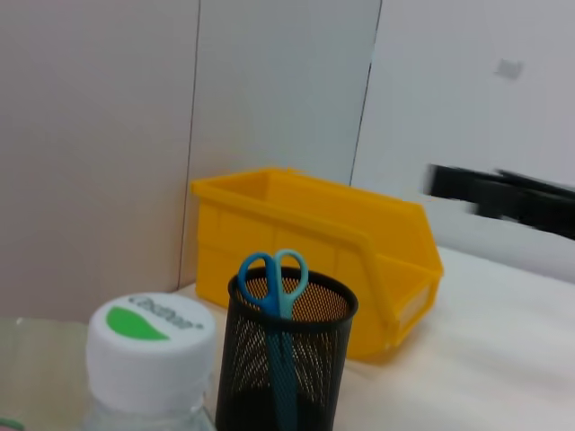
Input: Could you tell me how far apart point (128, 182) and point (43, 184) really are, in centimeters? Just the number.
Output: 7.9
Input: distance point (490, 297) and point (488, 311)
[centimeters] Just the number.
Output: 4.4
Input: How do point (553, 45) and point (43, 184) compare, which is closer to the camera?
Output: point (43, 184)
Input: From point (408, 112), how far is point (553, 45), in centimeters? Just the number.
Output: 20.6
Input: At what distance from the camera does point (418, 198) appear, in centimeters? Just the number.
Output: 84.2
